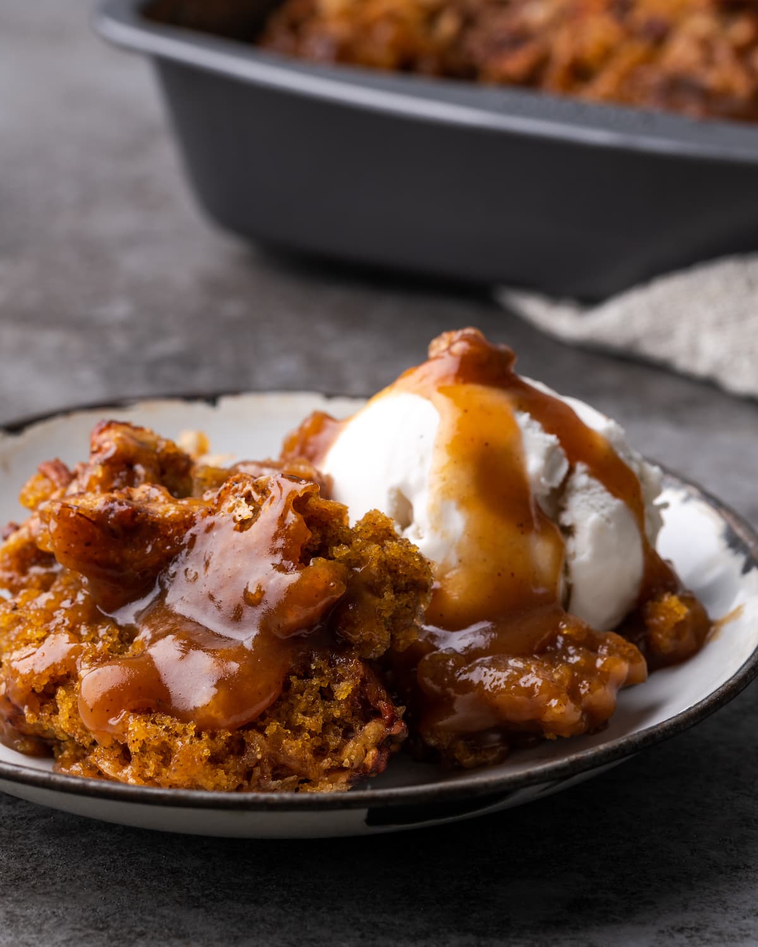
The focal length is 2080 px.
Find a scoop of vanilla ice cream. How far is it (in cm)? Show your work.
Location: (559, 490)
Endpoints: (335, 442), (653, 541)
Size in pixels = sqrt((653 - 335)^2 + (541 - 442)^2) = 333 px
Physical size ≈ 6.2 cm
Depth = focal length * physical size / size in pixels = 2080 * 6.2 / 333 = 38.7 cm
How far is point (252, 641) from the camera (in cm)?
34.6
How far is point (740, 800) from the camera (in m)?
0.380
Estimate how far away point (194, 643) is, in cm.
34.6
